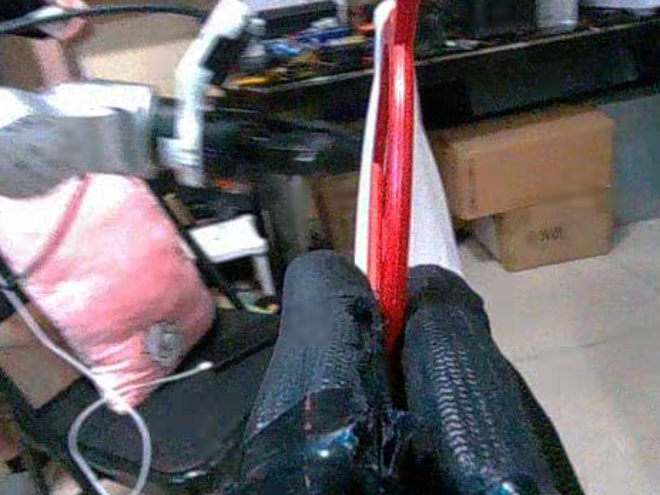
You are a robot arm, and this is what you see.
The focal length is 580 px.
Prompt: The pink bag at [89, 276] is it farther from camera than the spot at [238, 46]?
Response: Yes.

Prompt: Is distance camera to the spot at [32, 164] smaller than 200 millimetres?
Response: No.

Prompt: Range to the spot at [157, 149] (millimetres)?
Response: 377 millimetres or so.

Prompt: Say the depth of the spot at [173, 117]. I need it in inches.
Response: Maybe 14.5 inches.

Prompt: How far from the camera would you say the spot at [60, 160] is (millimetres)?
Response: Close to 360 millimetres.

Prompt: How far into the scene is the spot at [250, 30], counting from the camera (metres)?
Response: Depth: 0.333 metres.

